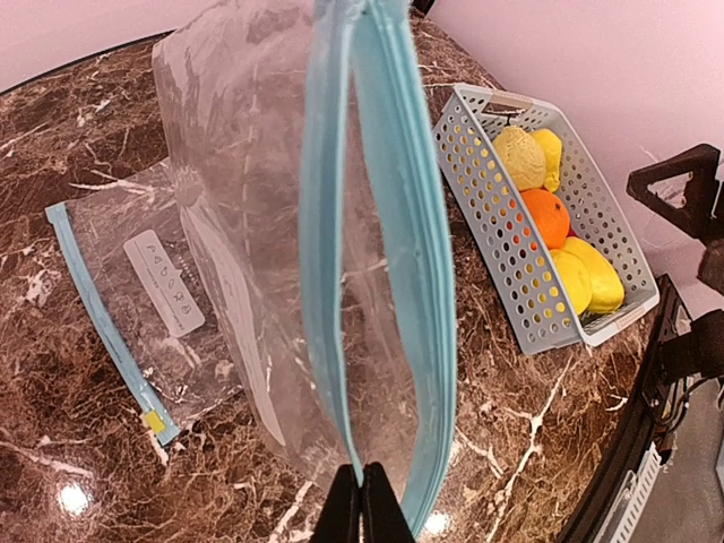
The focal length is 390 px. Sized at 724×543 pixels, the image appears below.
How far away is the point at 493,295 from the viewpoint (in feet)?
1.230

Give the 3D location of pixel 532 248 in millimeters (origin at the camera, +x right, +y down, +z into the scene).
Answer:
(162, -22, 324)

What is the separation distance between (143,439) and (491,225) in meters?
0.351

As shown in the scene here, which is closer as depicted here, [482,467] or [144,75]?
[482,467]

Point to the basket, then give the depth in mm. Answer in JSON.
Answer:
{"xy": [498, 238], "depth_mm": 359}

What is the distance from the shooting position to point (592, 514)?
0.309 metres

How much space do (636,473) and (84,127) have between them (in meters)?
0.730

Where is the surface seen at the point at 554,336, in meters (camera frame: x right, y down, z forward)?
(0.182, 0.057, 0.313)

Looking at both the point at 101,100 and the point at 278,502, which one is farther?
the point at 101,100

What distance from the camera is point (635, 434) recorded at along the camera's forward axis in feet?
1.238

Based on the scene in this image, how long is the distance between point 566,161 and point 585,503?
42.8cm

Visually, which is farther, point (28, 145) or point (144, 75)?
point (144, 75)

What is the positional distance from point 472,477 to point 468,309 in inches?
6.14

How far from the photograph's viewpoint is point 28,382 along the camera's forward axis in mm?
198

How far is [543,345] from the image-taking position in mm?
328

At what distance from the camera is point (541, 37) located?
547mm

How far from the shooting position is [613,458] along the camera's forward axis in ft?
1.144

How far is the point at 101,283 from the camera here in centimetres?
24.6
